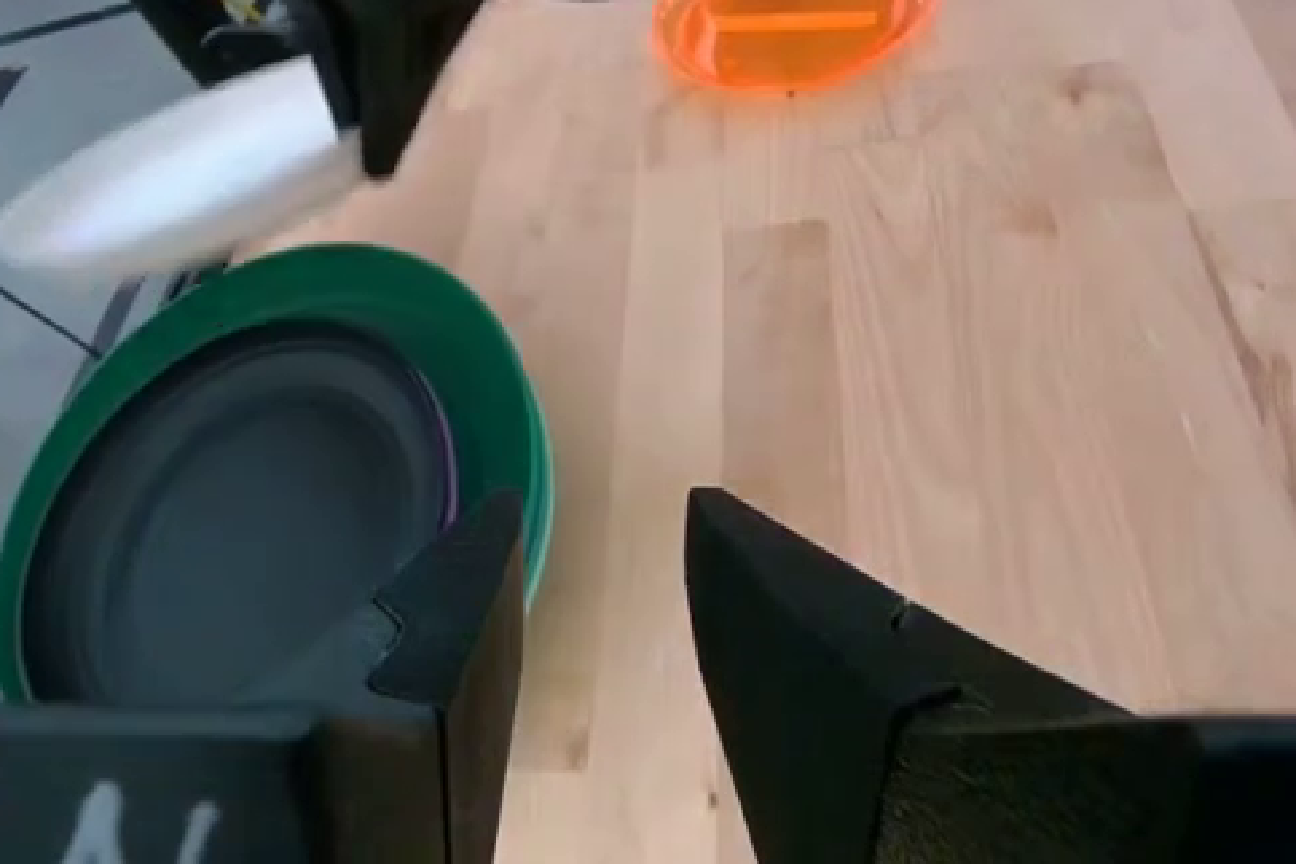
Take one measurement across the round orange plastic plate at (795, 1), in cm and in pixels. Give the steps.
True size ≈ 15.8 cm
Edge pixels: (658, 4), (935, 4)
Size in pixels = 935 − 658 = 277 px
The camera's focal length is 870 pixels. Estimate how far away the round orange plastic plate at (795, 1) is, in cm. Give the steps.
Depth = focal length × true size ÷ size in pixels = 870 × 15.8 ÷ 277 = 49.6 cm
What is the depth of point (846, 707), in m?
0.07
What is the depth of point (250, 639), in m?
0.34
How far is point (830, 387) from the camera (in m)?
0.36
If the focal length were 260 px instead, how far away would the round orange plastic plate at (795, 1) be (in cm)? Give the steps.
Depth = focal length × true size ÷ size in pixels = 260 × 15.8 ÷ 277 = 14.8 cm
